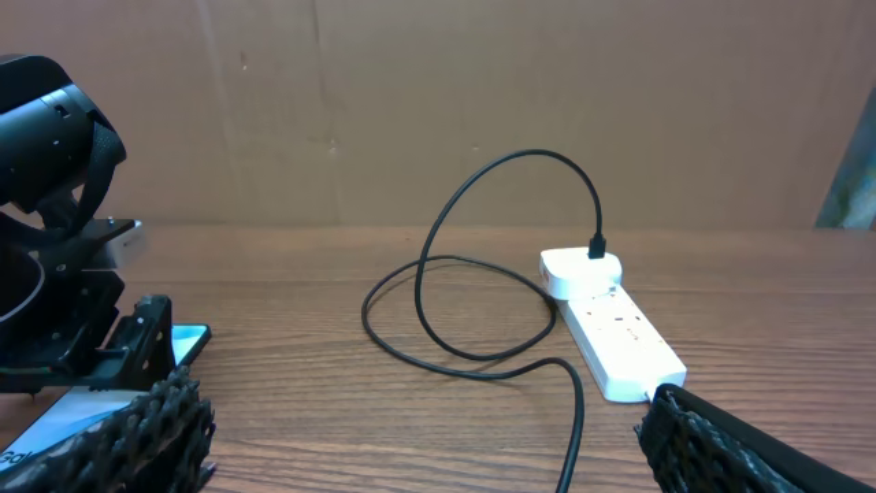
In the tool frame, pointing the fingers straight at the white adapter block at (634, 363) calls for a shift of 15 centimetres right and 15 centimetres down.
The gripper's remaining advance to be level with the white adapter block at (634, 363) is 19 centimetres.
